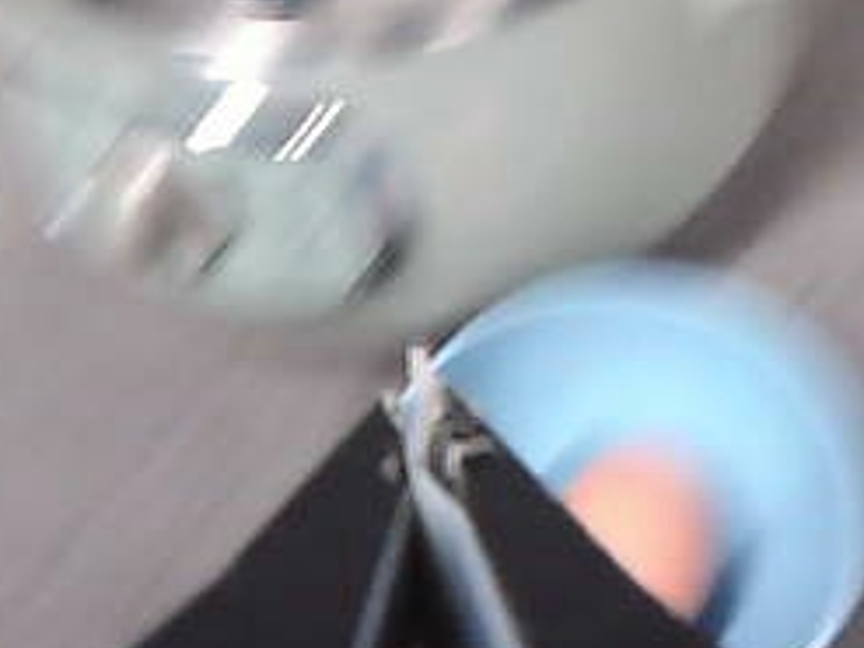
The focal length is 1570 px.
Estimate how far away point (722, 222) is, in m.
0.483
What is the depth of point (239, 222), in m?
0.398
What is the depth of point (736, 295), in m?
0.466
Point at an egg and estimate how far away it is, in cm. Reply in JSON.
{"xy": [638, 527], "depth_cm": 38.2}
